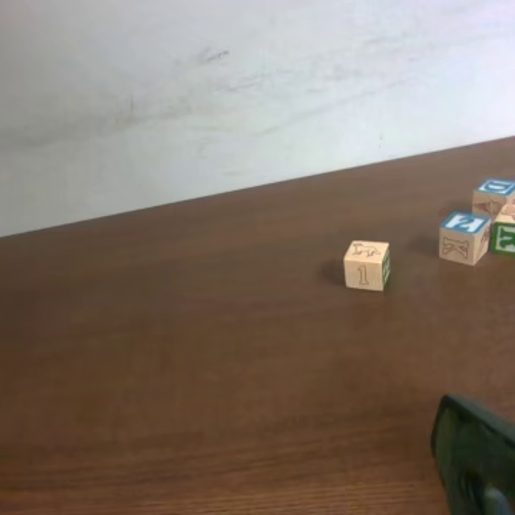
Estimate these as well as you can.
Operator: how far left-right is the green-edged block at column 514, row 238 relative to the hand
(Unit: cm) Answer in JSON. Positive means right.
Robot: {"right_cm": 24.6}
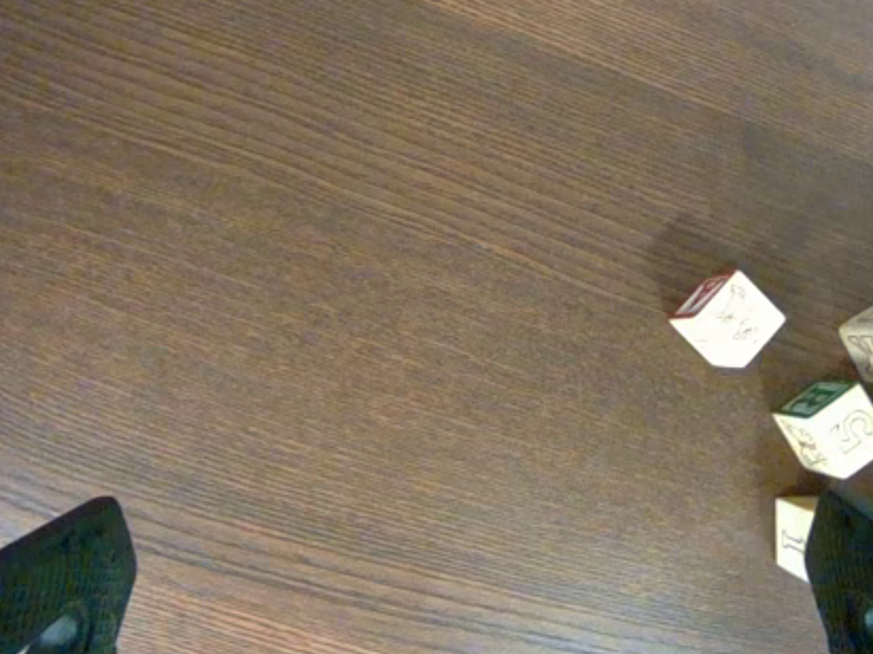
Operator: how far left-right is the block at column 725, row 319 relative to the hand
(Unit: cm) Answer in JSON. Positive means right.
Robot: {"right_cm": 10.7}
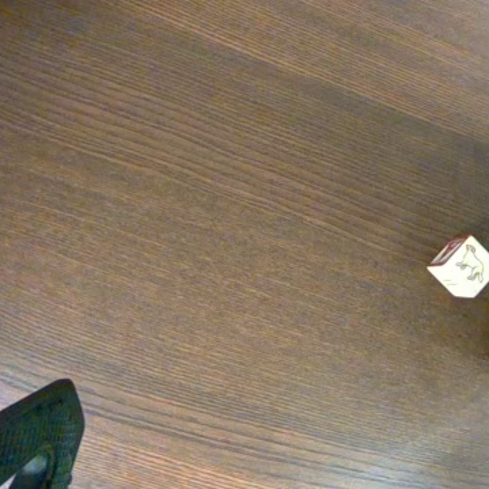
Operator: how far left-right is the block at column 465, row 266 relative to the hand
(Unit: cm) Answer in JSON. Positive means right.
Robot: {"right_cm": 11.0}
